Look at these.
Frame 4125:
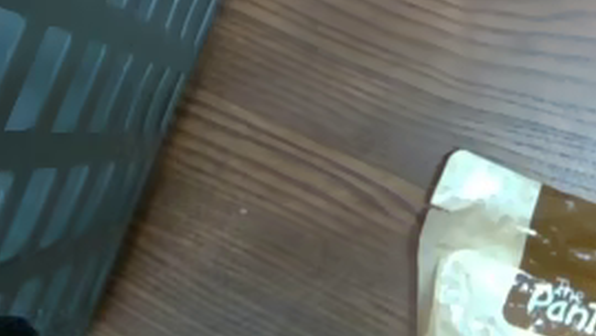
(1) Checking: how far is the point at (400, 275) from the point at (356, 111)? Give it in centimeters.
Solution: 7.6
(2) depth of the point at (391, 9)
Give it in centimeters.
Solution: 32.4
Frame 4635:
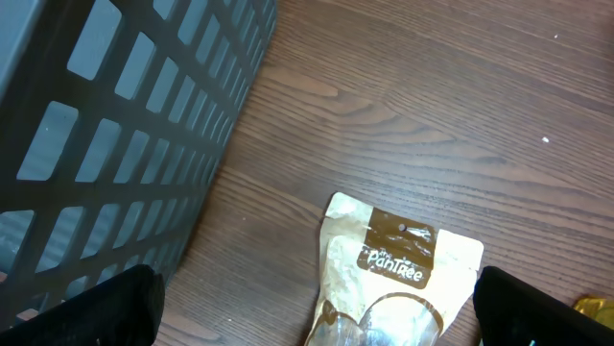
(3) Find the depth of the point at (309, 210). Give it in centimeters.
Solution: 32.5
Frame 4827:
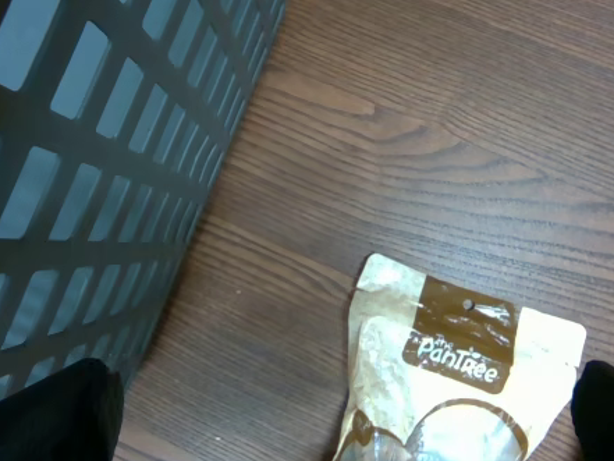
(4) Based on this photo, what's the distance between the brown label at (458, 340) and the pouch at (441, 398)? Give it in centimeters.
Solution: 4.1
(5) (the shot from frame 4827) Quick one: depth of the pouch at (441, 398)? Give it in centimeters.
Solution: 29.8
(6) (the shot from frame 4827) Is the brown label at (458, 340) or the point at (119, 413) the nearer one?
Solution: point at (119, 413)
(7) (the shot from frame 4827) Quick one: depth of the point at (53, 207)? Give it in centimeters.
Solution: 14.7
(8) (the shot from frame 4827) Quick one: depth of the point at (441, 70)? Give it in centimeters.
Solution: 32.7
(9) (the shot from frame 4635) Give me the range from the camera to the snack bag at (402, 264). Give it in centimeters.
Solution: 29.9
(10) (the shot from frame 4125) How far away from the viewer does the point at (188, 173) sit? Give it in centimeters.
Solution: 34.1
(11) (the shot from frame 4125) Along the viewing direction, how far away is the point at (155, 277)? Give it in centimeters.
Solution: 34.4
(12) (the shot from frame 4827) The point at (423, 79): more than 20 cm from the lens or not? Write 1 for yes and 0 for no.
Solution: 1
